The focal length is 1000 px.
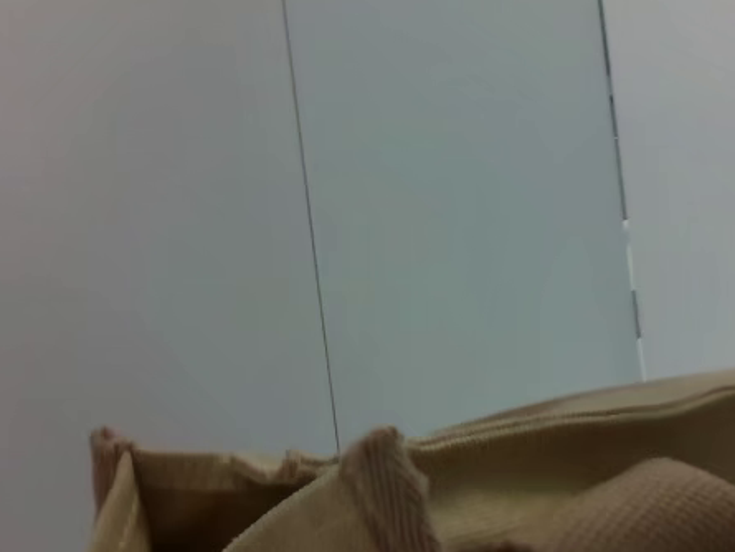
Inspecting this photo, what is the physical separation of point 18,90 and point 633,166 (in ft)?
2.111

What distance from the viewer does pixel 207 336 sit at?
56.2 cm

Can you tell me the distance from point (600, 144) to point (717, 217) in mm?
124

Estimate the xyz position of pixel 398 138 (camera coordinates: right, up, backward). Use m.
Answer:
(0.022, 0.098, -0.722)

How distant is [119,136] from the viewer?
530 millimetres

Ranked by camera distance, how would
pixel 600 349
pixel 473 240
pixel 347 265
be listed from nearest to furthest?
pixel 347 265 < pixel 473 240 < pixel 600 349

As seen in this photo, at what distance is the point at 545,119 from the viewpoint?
885mm

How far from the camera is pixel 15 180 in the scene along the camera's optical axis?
480mm

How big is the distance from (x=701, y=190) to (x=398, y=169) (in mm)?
359

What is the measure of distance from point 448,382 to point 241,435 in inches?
8.25

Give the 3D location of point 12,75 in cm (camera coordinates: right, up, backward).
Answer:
(-17.1, 9.7, -48.5)

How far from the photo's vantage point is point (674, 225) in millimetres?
957

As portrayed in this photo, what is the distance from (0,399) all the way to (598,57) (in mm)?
692

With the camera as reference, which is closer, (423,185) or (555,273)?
(423,185)

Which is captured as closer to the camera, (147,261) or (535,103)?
(147,261)

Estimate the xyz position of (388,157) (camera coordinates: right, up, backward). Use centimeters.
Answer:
(1.5, 8.3, -71.1)

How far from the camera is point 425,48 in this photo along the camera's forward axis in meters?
0.758

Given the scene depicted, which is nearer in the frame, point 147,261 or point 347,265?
point 147,261

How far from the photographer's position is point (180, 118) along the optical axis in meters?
0.565

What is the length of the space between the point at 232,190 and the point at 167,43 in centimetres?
8.9

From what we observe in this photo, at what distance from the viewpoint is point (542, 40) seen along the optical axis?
0.893 m

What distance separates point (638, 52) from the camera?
0.964 meters

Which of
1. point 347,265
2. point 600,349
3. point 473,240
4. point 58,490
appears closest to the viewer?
point 58,490
